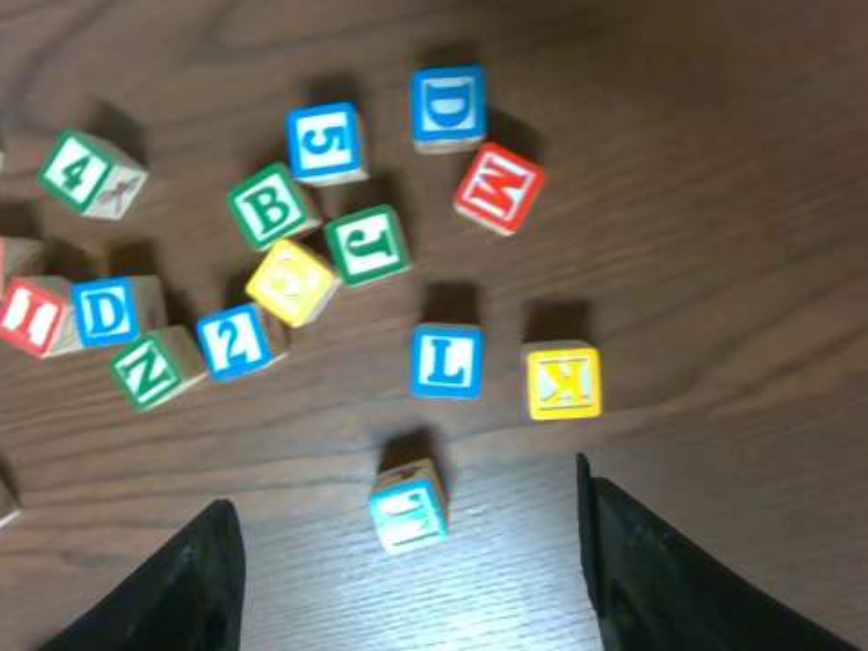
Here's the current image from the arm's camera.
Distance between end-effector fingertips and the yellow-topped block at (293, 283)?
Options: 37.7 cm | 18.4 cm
18.4 cm
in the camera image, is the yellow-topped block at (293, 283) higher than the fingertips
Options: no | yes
yes
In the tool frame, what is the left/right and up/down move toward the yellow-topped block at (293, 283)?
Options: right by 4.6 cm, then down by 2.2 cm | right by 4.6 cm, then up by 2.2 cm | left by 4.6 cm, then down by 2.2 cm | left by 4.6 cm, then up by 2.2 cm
left by 4.6 cm, then down by 2.2 cm
